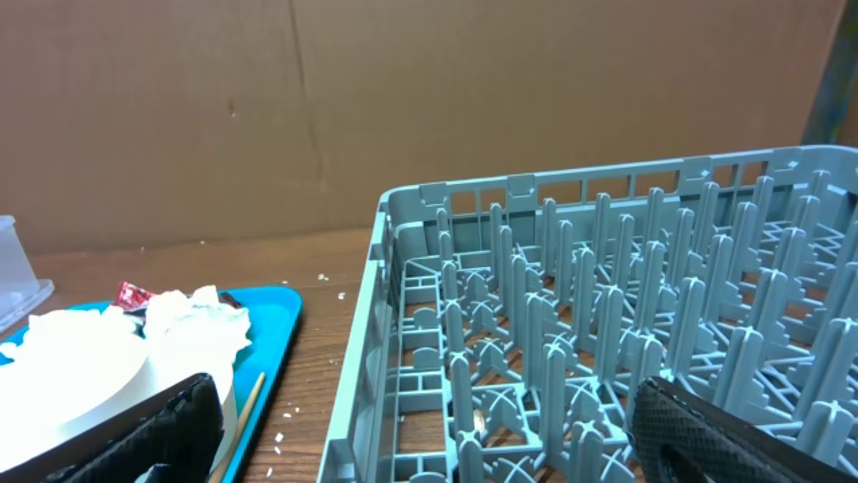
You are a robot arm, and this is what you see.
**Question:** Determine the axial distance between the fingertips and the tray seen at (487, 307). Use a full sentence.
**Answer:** In the pointing direction, the distance still to close between the jaws and the tray seen at (487, 307) is 25.0 centimeters.

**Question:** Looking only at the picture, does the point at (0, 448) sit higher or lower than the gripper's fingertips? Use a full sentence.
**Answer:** In the picture, the point at (0, 448) appears lower than the gripper's fingertips.

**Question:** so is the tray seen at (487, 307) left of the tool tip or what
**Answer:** nope

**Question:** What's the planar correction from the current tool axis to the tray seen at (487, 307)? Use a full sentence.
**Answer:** The in-plane displacement from the gripper axis to the tray seen at (487, 307) amounts to 5.2 centimeters to the right and 14.1 centimeters down.

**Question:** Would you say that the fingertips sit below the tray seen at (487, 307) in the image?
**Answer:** Yep.

